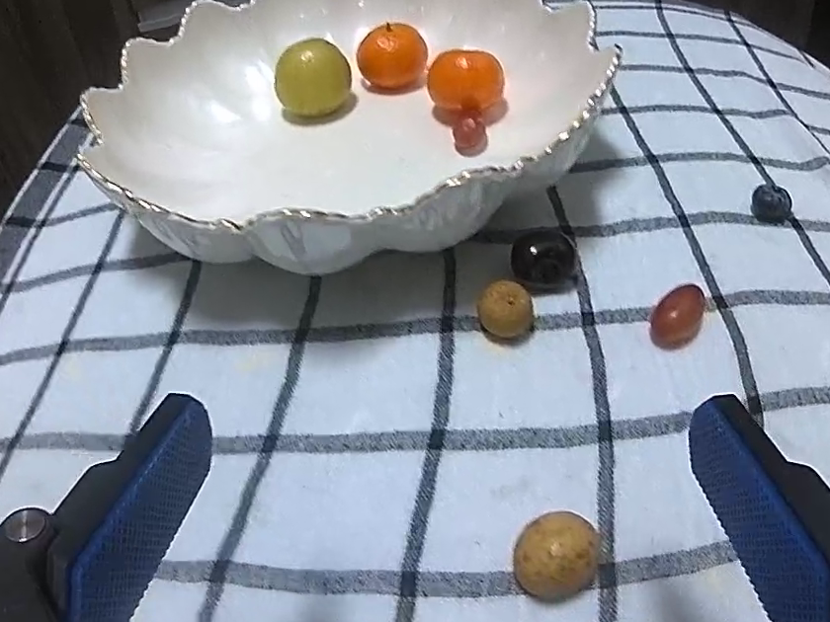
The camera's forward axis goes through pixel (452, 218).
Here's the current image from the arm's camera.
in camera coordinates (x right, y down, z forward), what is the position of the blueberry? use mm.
159, -14, 271
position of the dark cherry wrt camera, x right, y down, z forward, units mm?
39, 12, 250
